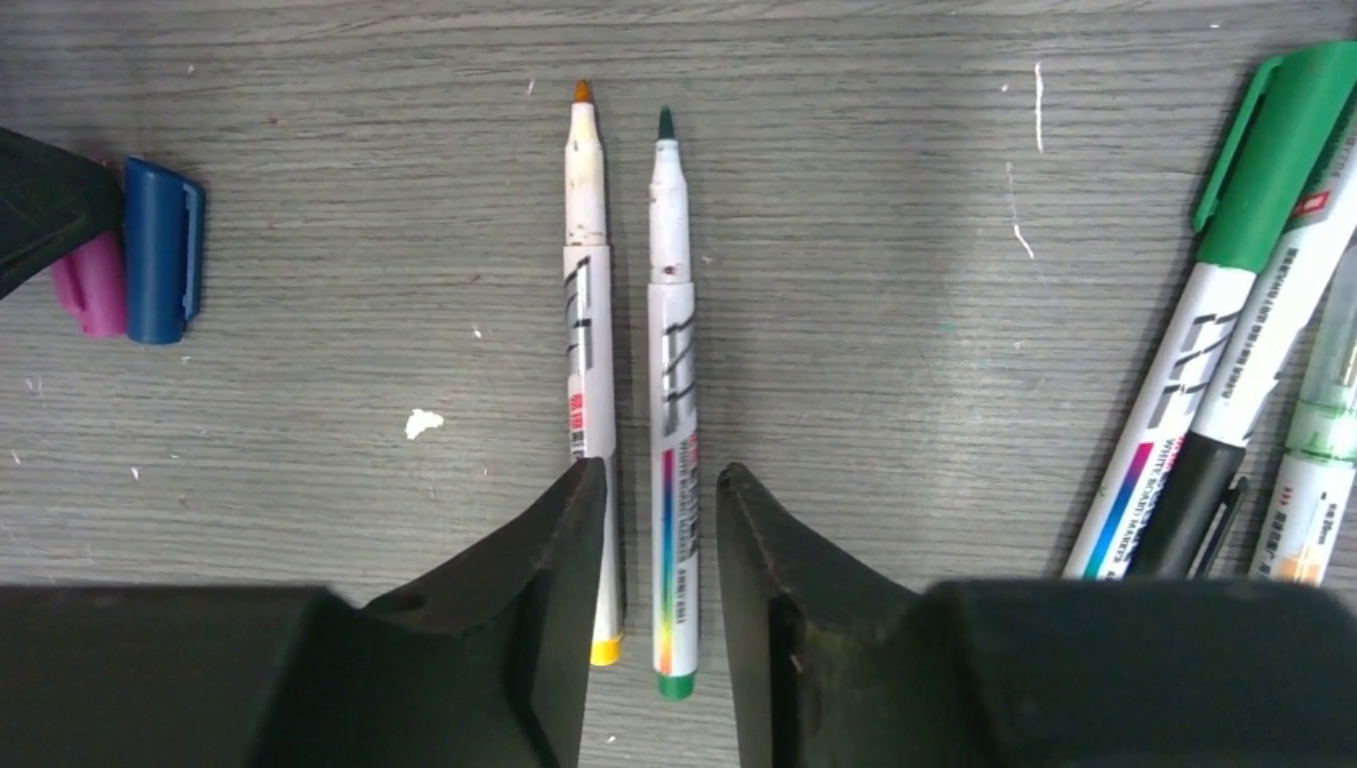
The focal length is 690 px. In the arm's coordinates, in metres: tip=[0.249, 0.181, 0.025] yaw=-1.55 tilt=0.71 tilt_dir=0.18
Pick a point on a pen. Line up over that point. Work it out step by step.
Pen: pixel (671, 303)
Going straight down, the gripper lands at: (656, 476)
Gap right in the image ≈ 0.004 m
Gap up in the image ≈ 0.037 m
Image right, in the arm's axes = (cos(yaw), sin(yaw)) = (cos(-1.55), sin(-1.55)) = (0.021, -1.000)
Image up, in the arm's axes = (-sin(yaw), cos(yaw)) = (1.000, 0.021)
Move = gap right × image right + gap up × image up = 0.004 × (0.021, -1.000) + 0.037 × (1.000, 0.021) = (0.037, -0.003) m
Goal = tip + move = (0.249, 0.181) + (0.037, -0.003) = (0.286, 0.178) m
Distance to move = √(0.037² + (-0.003)²) = 0.037 m
Lined up already (within 0.02 m)? 0.037 ≥ 0.02, so no
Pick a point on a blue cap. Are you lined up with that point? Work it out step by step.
Blue cap: pixel (167, 199)
Going straight down, the gripper lands at: (656, 476)
Gap right in the image ≈ -0.111 m
Gap up in the image ≈ 0.060 m
Image right, in the arm's axes = (cos(yaw), sin(yaw)) = (cos(-1.55), sin(-1.55)) = (0.021, -1.000)
Image up, in the arm's axes = (-sin(yaw), cos(yaw)) = (1.000, 0.021)
Move = gap right × image right + gap up × image up = -0.111 × (0.021, -1.000) + 0.060 × (1.000, 0.021) = (0.058, 0.112) m
Goal = tip + move = (0.249, 0.181) + (0.058, 0.112) = (0.307, 0.293) m
Distance to move = √(0.058² + 0.112²) = 0.126 m
Lined up (within 0.02 m)? 0.126 ≥ 0.02, so no
